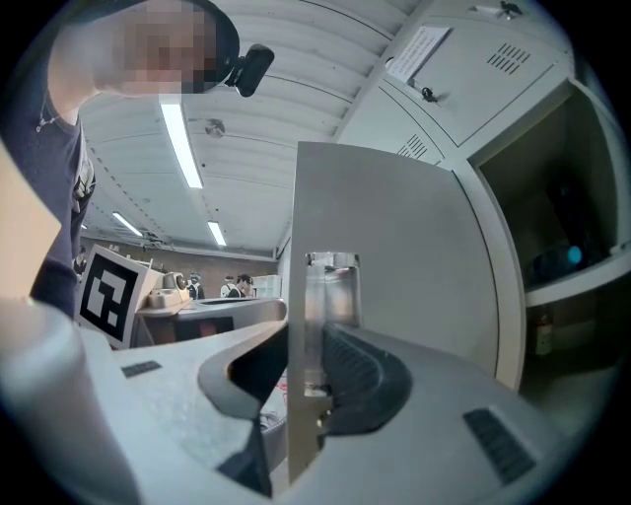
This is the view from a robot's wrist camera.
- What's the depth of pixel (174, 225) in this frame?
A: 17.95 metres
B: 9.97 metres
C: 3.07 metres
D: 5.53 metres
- C
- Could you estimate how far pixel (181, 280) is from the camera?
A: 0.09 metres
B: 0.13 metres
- B
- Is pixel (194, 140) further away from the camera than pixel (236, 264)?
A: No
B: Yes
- A
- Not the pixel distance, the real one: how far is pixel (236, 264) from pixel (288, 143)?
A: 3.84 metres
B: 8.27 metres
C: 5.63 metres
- A
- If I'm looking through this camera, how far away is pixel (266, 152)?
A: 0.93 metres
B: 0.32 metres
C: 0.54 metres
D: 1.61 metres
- D
